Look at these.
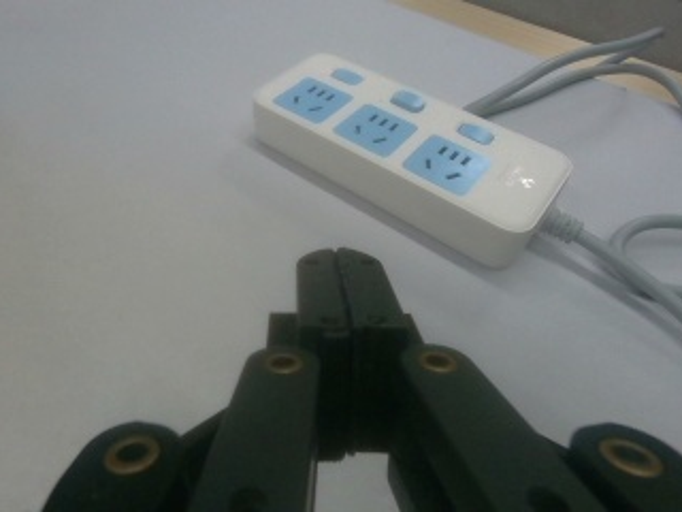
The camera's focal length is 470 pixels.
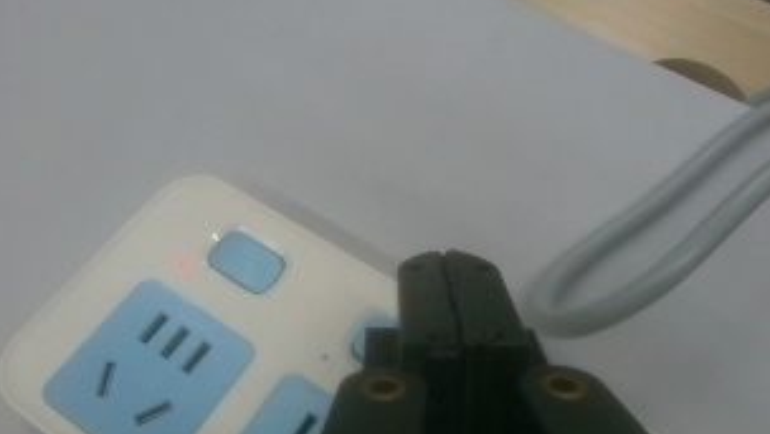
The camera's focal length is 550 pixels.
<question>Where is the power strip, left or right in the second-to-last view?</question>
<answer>right</answer>
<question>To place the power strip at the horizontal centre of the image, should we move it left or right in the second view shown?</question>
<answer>right</answer>
